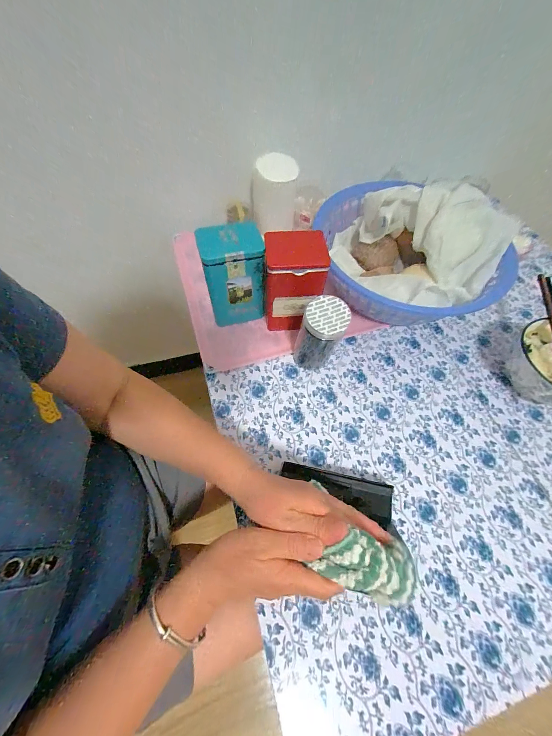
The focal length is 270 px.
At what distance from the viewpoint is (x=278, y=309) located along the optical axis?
422mm

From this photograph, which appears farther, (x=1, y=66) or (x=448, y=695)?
(x=1, y=66)

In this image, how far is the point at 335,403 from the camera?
416 millimetres

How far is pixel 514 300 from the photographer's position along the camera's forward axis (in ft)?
1.753

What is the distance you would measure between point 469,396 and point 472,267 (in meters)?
0.217

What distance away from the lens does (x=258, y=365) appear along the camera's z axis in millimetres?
440

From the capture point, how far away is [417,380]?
44.0 centimetres

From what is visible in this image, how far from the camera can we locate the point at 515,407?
0.426 m

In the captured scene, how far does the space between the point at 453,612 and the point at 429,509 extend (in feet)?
0.333

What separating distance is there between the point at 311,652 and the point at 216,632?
0.105 metres

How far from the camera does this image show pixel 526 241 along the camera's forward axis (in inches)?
21.59

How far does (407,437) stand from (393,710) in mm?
277

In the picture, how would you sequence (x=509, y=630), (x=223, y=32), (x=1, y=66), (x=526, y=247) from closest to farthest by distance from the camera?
(x=223, y=32), (x=509, y=630), (x=1, y=66), (x=526, y=247)

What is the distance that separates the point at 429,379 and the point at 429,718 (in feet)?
1.245

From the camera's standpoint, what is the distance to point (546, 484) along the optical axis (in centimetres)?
37.4

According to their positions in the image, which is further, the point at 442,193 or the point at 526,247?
the point at 526,247

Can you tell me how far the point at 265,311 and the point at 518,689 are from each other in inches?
20.75

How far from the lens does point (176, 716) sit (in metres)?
0.659

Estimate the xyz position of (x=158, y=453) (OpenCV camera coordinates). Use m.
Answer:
(-0.124, 0.091, 0.289)

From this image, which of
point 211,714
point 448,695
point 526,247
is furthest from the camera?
point 211,714

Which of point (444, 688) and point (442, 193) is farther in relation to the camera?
point (442, 193)

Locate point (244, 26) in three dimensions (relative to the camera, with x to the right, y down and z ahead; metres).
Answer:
(-0.024, -0.267, 0.215)

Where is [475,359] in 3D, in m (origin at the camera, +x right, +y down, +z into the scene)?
(0.340, -0.014, 0.468)
